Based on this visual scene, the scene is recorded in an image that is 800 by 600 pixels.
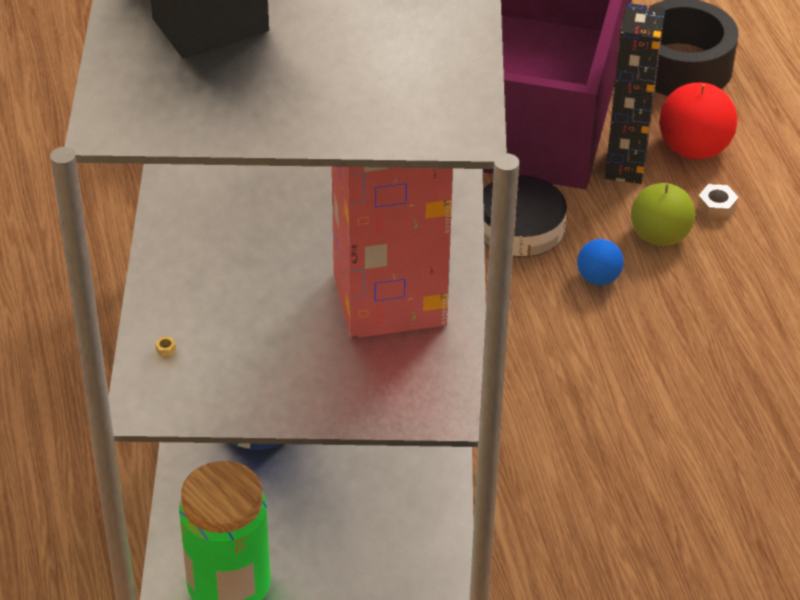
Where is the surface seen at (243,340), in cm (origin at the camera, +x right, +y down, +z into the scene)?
(-11.4, 2.9, 148.3)

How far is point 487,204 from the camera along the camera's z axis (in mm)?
1927

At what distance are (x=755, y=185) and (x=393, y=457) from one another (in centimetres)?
50.2

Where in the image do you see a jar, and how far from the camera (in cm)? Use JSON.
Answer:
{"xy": [225, 533], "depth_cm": 155.3}

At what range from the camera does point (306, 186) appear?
1601 millimetres

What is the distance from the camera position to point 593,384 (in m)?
1.81

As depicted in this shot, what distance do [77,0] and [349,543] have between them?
799 mm

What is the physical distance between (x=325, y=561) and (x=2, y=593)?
261 millimetres

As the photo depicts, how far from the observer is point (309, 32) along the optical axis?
1.32m

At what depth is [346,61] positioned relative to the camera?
1300mm

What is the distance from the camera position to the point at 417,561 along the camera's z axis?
5.466ft

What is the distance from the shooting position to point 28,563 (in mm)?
1668

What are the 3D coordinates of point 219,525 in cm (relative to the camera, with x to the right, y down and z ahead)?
(-13.6, 17.0, 154.4)

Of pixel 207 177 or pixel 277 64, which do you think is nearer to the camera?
pixel 277 64

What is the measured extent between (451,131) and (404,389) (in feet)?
0.85

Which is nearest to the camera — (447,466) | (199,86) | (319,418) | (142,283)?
(199,86)

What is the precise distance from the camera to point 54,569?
166.4cm

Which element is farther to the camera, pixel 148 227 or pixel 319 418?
pixel 148 227
